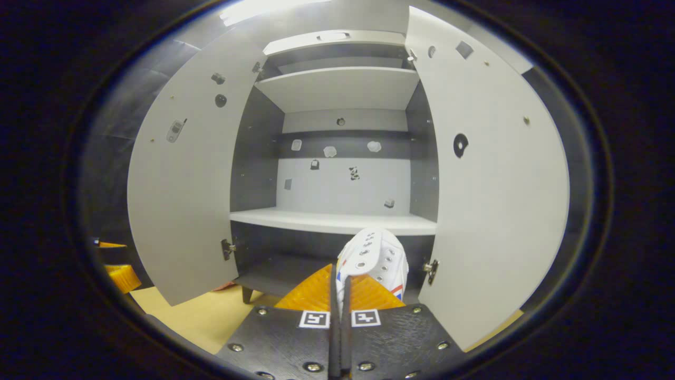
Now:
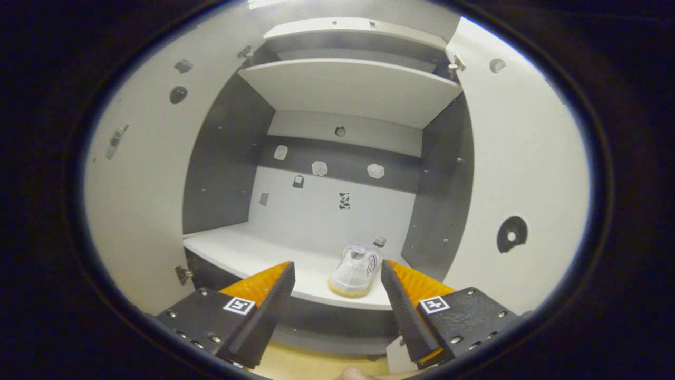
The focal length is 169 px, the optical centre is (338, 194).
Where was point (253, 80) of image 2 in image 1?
[266, 91]
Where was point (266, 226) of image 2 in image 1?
[293, 205]
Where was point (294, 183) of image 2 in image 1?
[311, 167]
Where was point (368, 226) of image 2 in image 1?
[377, 190]
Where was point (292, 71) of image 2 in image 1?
[297, 81]
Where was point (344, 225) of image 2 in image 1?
[358, 193]
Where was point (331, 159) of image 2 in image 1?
[337, 143]
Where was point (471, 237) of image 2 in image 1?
[443, 161]
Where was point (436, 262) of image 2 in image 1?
[432, 195]
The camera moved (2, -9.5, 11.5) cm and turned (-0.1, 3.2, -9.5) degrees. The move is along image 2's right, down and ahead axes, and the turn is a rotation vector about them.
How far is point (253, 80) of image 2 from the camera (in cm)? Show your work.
Match in image 1: (266, 91)
Lens distortion: too large to triangulate
Depth by eye ~ 29.3 cm
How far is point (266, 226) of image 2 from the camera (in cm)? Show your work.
Match in image 1: (293, 205)
Lens distortion: too large to triangulate
Depth by eye ~ 49.3 cm
